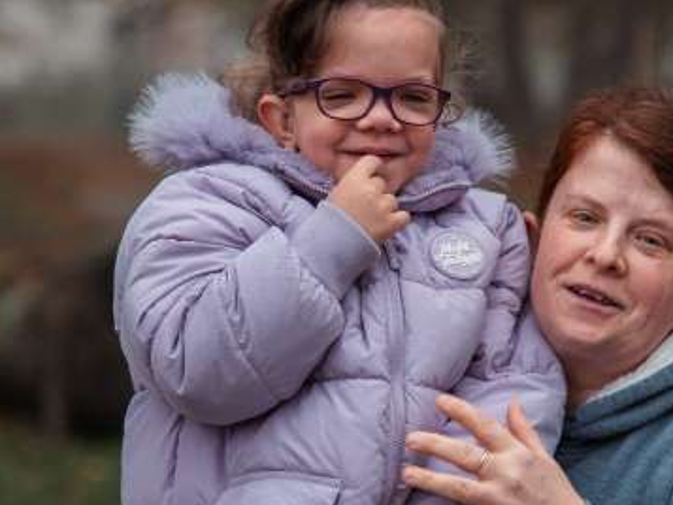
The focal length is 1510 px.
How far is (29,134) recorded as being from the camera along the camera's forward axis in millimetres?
30477

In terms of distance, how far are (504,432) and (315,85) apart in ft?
2.33

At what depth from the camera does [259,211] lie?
2.48m

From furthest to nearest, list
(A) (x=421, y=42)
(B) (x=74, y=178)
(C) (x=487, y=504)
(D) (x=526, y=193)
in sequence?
(B) (x=74, y=178)
(D) (x=526, y=193)
(A) (x=421, y=42)
(C) (x=487, y=504)

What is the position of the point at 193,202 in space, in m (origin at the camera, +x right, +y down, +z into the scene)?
(-0.23, -0.08, 2.45)

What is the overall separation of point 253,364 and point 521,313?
0.50 metres

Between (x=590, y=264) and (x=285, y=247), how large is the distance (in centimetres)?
49

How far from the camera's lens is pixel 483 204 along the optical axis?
262cm

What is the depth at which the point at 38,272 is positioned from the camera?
11.2m

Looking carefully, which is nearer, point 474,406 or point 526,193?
point 474,406

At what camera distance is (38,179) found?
2627cm

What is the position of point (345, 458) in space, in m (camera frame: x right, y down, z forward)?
(0.01, 0.31, 2.27)

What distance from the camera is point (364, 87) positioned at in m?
2.52

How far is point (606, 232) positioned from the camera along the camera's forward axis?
7.86 feet

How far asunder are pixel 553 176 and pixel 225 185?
560 millimetres

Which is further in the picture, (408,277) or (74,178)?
(74,178)

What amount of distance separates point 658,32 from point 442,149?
1195cm

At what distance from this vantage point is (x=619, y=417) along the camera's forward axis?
245 cm

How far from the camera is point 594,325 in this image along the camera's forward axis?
240 centimetres

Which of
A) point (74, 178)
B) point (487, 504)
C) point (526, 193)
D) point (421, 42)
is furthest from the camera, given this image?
point (74, 178)

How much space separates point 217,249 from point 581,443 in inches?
27.1

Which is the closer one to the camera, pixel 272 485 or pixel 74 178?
pixel 272 485

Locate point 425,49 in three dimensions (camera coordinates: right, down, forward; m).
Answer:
(0.15, -0.34, 2.53)
